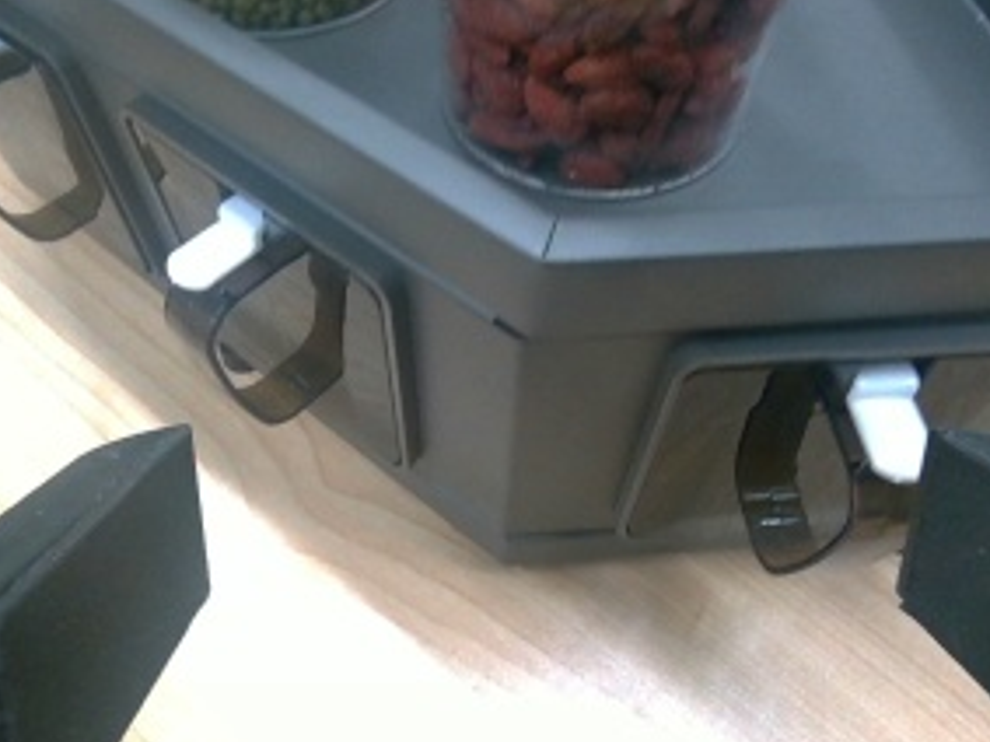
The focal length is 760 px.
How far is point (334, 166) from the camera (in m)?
0.136
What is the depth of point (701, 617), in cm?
22.2
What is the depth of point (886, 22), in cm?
18.2
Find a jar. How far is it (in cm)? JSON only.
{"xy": [603, 68], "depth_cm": 12.7}
